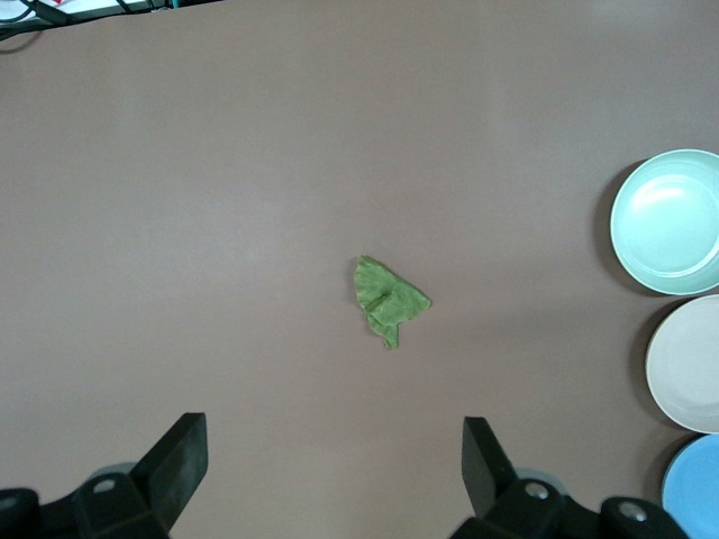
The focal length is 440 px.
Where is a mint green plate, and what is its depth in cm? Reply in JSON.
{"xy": [665, 212], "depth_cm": 60.4}
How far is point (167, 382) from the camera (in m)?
0.636
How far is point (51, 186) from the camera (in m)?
0.624
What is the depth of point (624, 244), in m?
0.602
